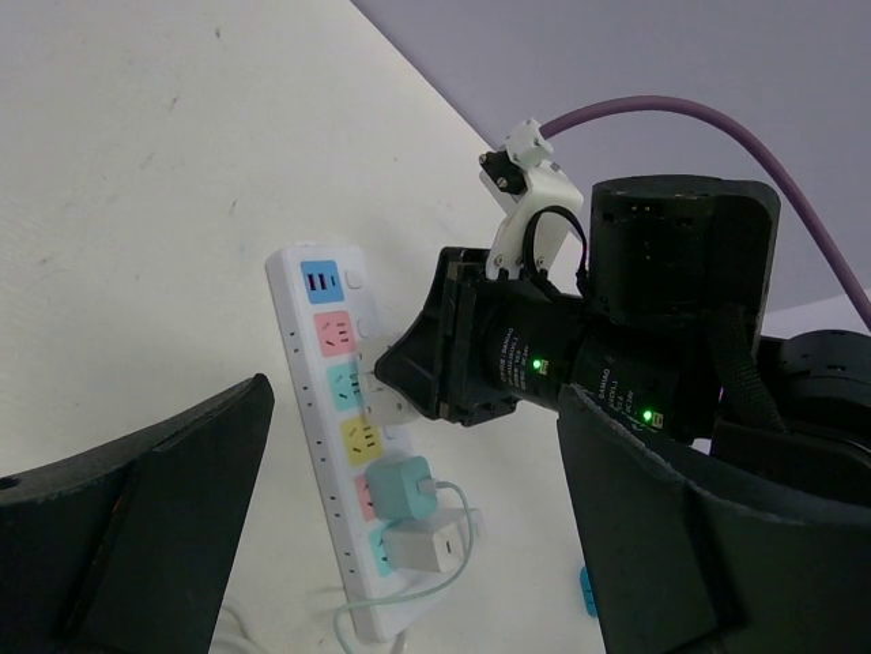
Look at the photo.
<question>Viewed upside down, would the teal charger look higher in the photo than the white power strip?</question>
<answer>Yes</answer>
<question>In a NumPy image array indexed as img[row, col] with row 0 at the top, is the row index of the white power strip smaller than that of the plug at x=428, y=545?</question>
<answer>Yes</answer>
